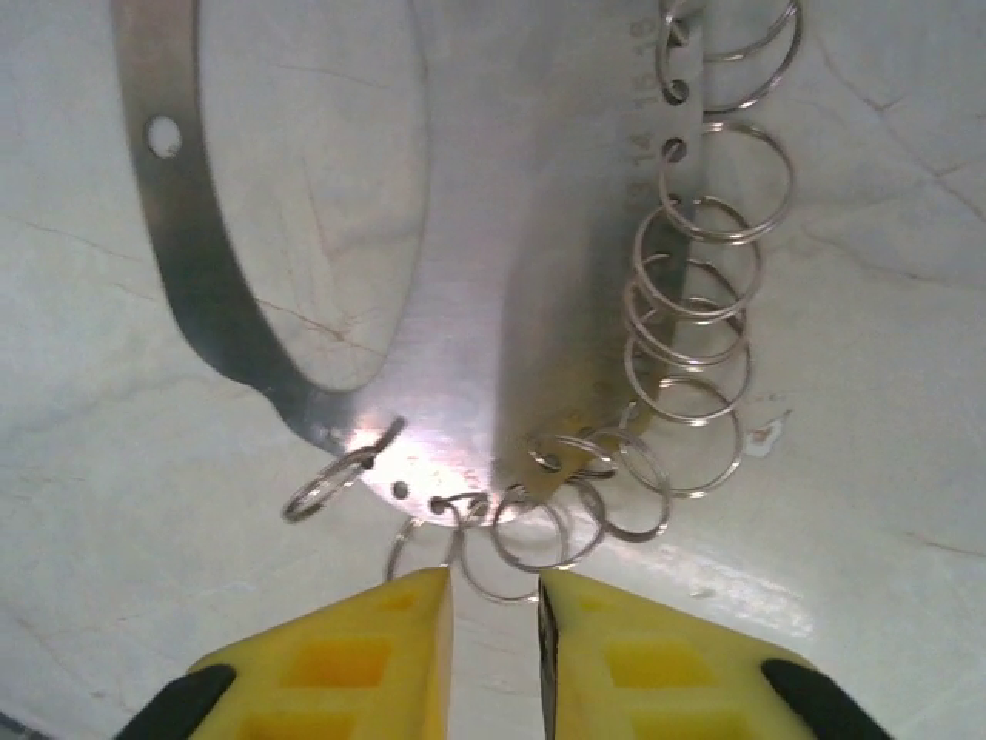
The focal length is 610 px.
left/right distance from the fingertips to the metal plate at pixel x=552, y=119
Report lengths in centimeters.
Right by 1.1 centimeters
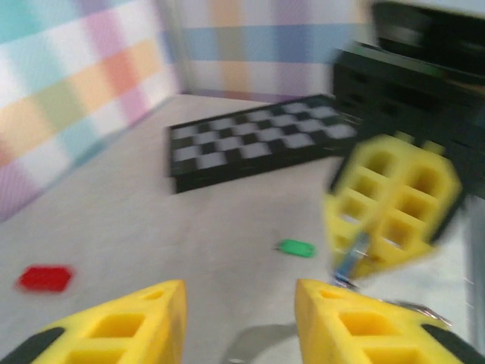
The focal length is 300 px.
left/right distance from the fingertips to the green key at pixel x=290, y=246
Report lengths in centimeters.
Right by 7.1 centimeters
